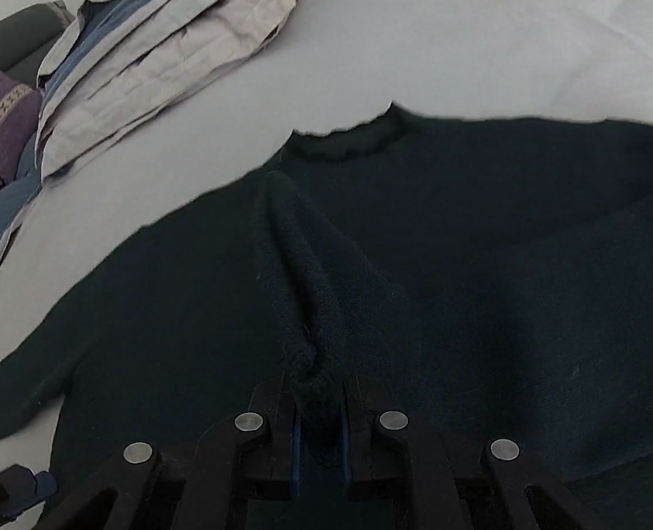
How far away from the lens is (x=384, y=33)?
53.9 cm

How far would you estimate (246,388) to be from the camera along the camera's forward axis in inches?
7.65

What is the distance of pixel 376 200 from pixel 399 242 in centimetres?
4.3

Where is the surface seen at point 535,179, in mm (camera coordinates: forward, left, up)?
(208, -140, 56)

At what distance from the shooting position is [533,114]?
11.78 inches

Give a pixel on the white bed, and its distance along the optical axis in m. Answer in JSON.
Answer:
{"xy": [475, 16], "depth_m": 0.478}

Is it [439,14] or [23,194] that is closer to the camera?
[439,14]

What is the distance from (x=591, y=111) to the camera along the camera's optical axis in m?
0.272

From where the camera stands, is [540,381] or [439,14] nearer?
[540,381]

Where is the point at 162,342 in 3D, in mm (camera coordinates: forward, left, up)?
(239, 118, -57)

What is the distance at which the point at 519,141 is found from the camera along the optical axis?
0.230m

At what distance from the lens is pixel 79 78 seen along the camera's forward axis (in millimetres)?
496

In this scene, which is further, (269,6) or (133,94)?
(133,94)

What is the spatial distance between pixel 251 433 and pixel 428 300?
133 millimetres

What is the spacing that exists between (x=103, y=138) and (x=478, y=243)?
25.39 inches

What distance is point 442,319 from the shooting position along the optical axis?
0.175 m

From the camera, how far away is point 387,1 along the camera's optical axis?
0.672 m

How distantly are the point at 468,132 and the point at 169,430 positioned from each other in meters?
0.300

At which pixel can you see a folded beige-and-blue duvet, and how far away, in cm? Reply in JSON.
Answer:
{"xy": [165, 38], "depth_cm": 47.4}
